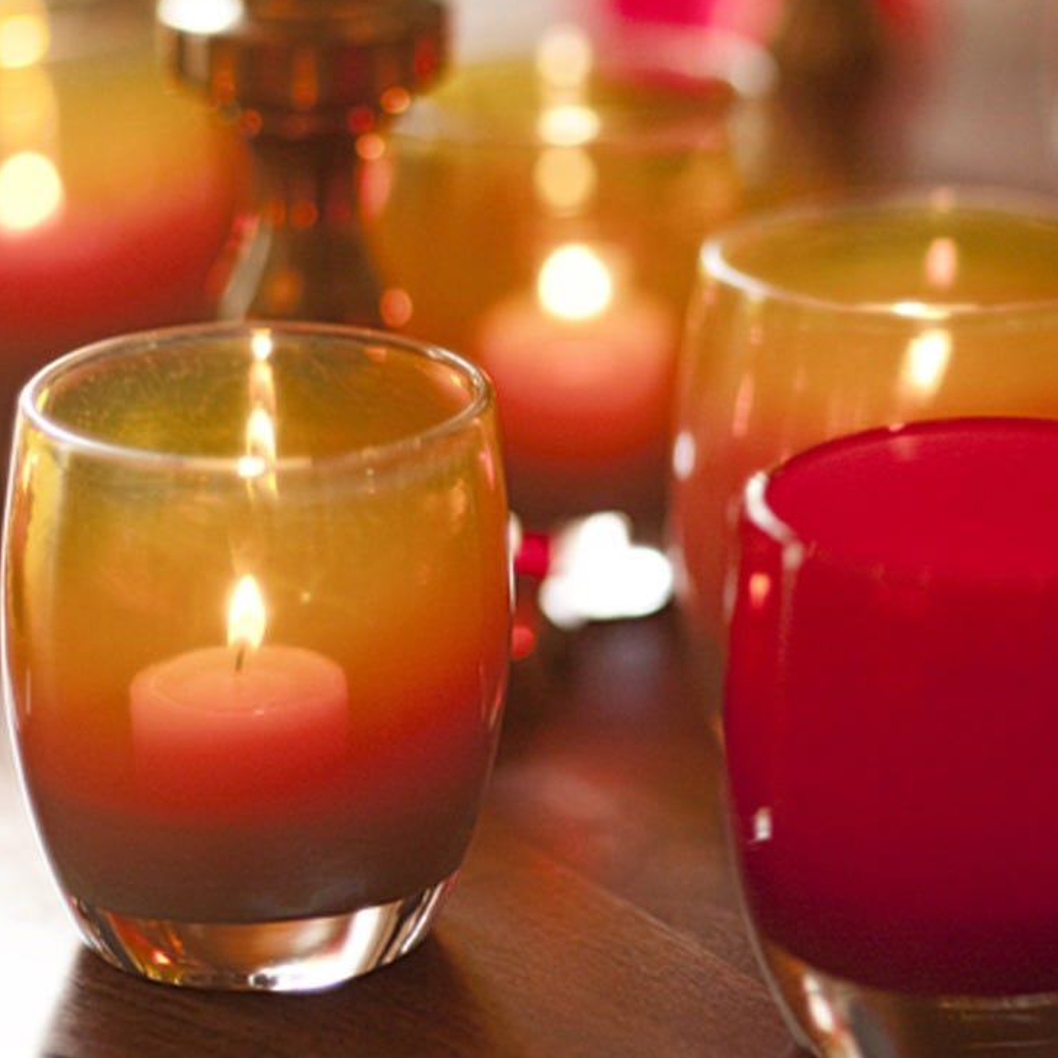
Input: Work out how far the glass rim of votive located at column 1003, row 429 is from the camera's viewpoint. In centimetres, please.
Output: roughly 74.4 centimetres
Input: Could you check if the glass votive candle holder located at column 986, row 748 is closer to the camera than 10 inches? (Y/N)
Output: N
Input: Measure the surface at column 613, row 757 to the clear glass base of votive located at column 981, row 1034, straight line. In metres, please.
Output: roughly 0.153 metres
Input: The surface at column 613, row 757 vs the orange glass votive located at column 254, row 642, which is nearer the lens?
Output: the orange glass votive located at column 254, row 642
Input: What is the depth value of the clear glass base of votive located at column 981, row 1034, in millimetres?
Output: roughly 700 millimetres
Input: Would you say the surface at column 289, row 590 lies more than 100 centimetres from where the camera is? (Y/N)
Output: N
